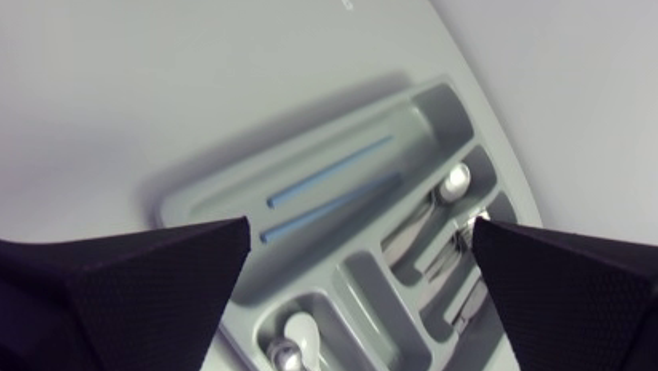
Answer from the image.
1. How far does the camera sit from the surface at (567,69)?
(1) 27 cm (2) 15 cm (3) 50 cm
(3) 50 cm
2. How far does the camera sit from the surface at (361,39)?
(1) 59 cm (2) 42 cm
(2) 42 cm
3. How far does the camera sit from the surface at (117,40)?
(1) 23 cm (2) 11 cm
(1) 23 cm
